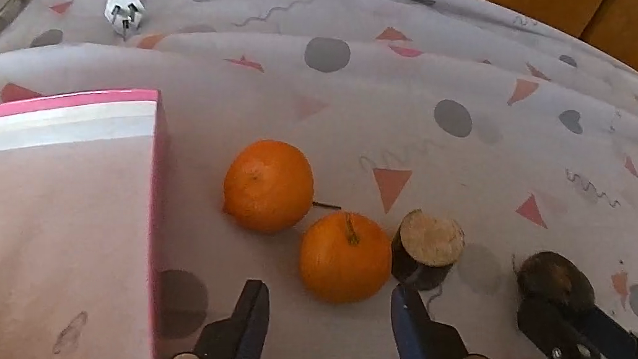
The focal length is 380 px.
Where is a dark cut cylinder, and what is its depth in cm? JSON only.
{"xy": [429, 243], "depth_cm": 16.9}
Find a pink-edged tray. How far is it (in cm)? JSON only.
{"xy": [16, 215], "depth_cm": 14.3}
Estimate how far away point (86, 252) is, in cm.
14.4
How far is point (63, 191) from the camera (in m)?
0.16
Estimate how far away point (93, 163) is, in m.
0.17
